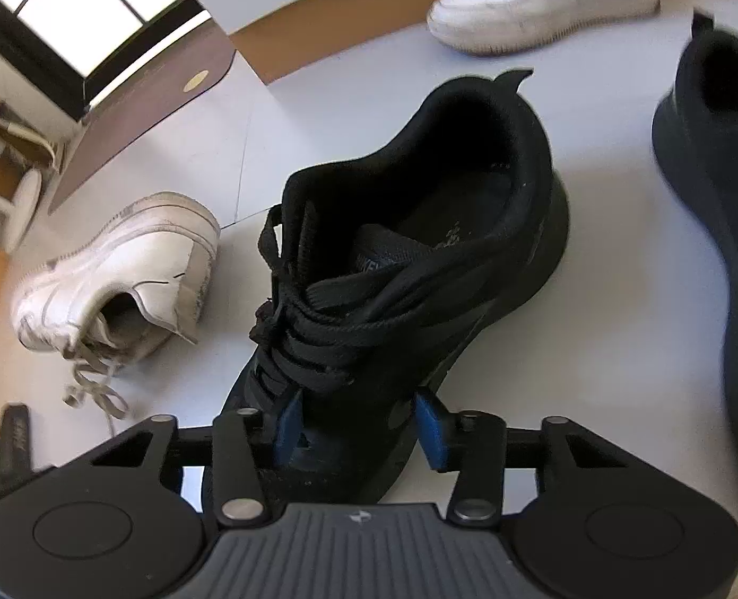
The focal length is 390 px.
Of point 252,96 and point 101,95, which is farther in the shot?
point 101,95

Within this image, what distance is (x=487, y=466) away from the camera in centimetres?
6.9

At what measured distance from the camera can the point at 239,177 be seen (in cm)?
37.2

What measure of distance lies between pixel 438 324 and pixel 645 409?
14.2 centimetres

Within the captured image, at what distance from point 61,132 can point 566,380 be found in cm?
135.7

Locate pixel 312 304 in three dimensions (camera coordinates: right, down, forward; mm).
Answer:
(-18, 1, 123)

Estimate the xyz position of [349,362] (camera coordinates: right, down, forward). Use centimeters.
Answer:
(-0.6, 1.9, 11.8)

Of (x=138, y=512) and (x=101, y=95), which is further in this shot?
(x=101, y=95)

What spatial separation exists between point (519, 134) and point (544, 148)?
0.037ft

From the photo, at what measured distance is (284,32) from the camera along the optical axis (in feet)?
1.22

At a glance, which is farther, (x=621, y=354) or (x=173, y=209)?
(x=173, y=209)

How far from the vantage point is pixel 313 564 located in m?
0.04

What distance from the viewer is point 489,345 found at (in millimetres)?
214

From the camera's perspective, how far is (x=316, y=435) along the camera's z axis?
133 millimetres

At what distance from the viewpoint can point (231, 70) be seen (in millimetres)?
520

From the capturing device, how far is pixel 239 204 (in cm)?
35.4

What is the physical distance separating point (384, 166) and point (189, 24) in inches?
36.77

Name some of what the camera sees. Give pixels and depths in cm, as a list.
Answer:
- black sneaker (419, 259): 11.2 cm
